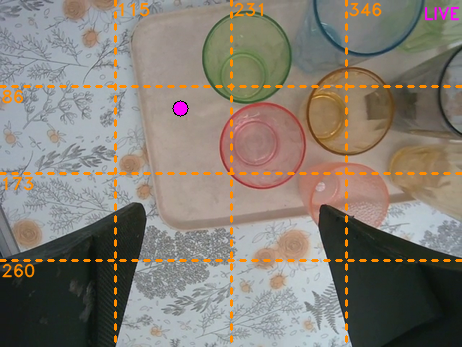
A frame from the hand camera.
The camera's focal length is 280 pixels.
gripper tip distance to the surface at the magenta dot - 24.1cm
